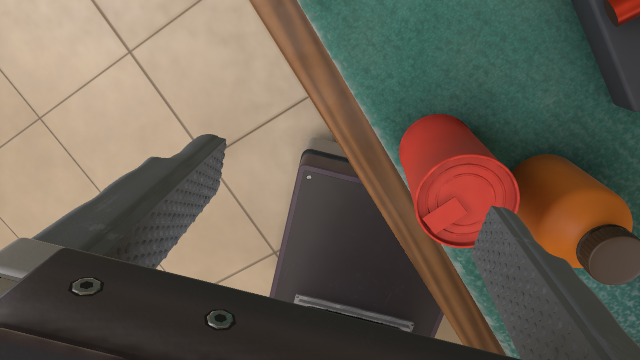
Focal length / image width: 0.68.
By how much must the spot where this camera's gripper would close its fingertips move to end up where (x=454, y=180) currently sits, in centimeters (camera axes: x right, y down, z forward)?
(6.7, -0.7, 8.0)

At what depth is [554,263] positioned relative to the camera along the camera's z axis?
5.52 inches

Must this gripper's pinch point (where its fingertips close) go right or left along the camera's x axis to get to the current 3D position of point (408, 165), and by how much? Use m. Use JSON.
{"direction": "right", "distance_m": 0.050}

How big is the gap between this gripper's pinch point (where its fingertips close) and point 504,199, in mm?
127

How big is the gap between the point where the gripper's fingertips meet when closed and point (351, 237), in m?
0.76

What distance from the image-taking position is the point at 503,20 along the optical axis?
329 mm

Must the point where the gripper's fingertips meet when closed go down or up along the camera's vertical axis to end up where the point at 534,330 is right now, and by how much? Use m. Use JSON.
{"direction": "down", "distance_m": 0.036}

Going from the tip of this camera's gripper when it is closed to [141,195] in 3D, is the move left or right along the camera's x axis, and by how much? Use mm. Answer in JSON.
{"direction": "left", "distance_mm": 61}

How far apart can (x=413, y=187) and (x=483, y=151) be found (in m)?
0.05

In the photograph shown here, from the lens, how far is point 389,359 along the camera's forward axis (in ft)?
0.22

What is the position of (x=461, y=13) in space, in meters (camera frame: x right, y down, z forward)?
(0.105, -0.124, 0.329)

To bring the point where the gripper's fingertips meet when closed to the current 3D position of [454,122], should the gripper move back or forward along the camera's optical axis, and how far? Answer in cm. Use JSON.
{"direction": "forward", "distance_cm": 15.0}

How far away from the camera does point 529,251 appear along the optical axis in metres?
0.15

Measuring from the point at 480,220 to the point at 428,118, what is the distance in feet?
0.36

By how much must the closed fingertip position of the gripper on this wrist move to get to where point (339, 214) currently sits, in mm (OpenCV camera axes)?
(27, 65, 736)

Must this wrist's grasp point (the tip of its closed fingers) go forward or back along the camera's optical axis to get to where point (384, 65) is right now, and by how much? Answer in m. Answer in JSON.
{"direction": "forward", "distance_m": 0.162}

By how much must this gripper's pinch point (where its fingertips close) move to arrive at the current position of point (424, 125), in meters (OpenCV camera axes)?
(0.067, -0.049, 0.154)

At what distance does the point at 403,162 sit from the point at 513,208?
96 mm

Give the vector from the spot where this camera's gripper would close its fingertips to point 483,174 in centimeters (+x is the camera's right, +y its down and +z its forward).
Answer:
(8.4, -1.1, 7.7)

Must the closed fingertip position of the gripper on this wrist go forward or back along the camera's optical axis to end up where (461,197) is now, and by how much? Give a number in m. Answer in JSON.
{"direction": "forward", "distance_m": 0.083}
